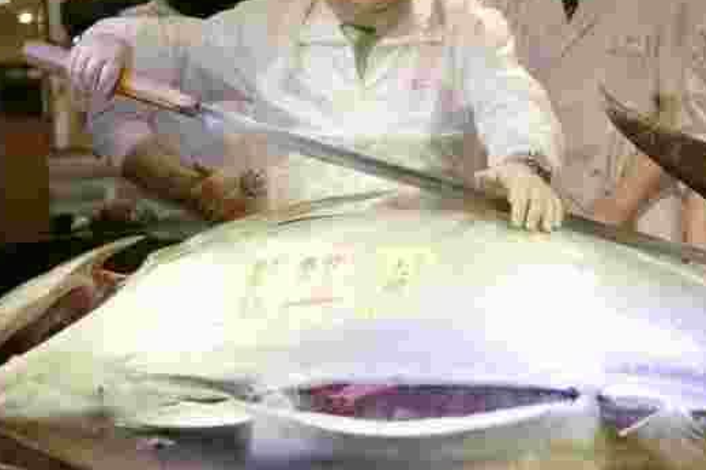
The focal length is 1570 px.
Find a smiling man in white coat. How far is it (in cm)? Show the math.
Pixel: (361, 60)
Opposite edges: (82, 42), (555, 119)
Span in the image = sqrt((555 - 82)^2 + (119 - 42)^2) = 479 px
Physical span ≈ 79.4 cm
Distance from the camera = focal length * physical span / span in the image = 1570 * 79.4 / 479 = 260.2 cm
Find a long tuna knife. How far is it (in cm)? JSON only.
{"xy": [352, 158], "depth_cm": 252.3}
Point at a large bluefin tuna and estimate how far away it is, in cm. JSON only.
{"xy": [431, 363], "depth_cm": 215.0}
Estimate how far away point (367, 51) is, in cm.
260.0
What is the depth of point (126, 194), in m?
2.773
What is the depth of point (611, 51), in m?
2.611
